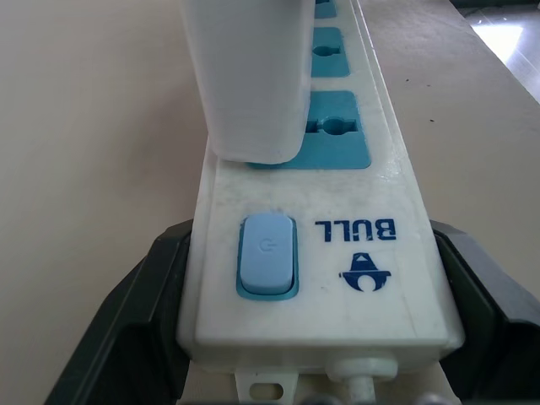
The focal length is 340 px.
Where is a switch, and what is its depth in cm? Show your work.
Location: (267, 244)
Edges: (267, 213), (267, 294)
Size in the image = 294 - 213 = 81 px
Real size ≈ 1.8 cm
Depth = focal length · real size / size in the image = 340 · 1.8 / 81 = 7.6 cm
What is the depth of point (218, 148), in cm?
8.4
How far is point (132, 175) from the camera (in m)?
0.121
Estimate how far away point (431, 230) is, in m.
0.076
